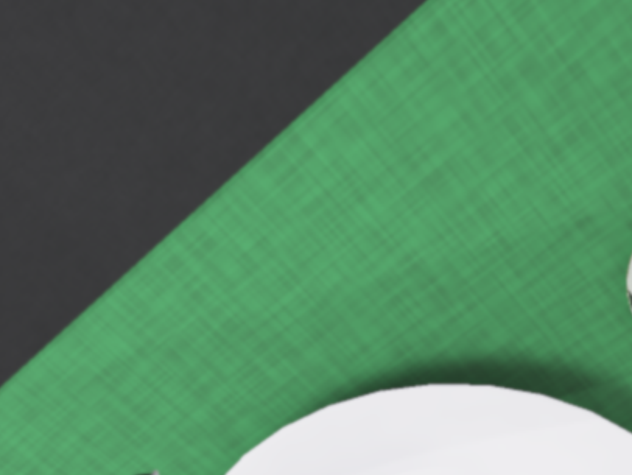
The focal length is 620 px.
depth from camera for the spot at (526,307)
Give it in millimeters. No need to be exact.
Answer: Looks like 220 mm.
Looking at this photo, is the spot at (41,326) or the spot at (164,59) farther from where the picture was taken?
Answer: That's the spot at (41,326).
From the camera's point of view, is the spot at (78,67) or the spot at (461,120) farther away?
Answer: The spot at (78,67) is deeper.
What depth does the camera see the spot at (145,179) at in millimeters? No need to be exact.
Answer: Looks like 894 mm.
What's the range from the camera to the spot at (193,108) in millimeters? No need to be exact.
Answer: Roughly 852 mm.
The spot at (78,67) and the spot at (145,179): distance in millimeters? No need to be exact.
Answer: roughly 161 mm
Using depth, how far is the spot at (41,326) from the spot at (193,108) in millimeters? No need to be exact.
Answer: It's about 426 mm.
